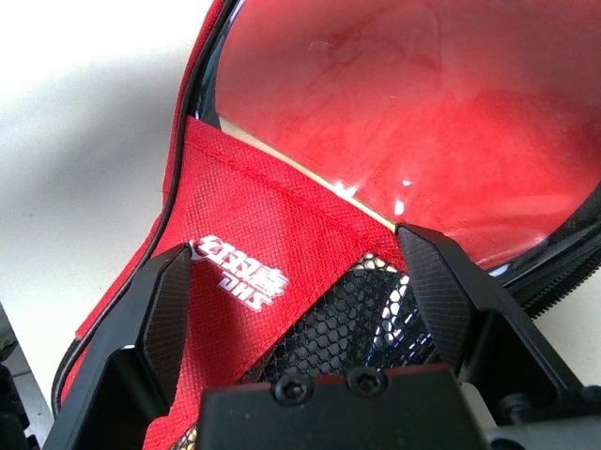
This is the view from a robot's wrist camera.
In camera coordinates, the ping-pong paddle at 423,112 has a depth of 15.5 cm.
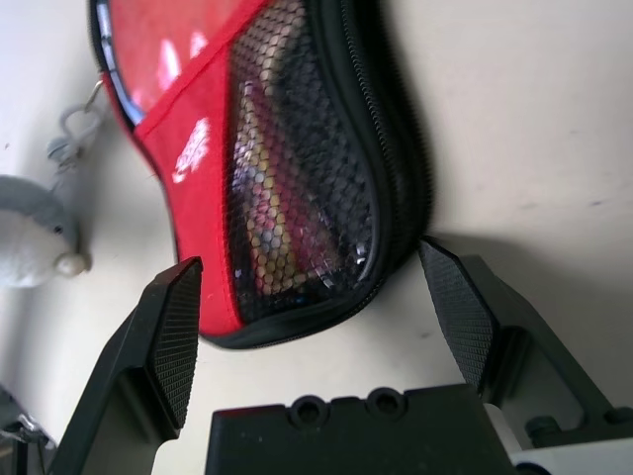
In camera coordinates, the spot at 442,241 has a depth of 13.2 cm.
